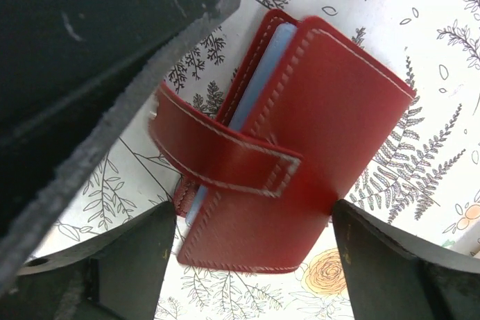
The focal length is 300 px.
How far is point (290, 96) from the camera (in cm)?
11.0
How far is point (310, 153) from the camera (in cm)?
12.3
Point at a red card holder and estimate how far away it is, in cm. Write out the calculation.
Location: (275, 170)
Edge pixels: (180, 248), (331, 26)
Span in the image = √((331 − 180)² + (248 − 26)²) = 268 px
Actual span ≈ 10.1 cm
Distance = focal length × actual span ÷ span in the image = 300 × 10.1 ÷ 268 = 11.3 cm
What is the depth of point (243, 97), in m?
0.120
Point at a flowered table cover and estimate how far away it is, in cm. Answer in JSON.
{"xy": [451, 182], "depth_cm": 17.7}
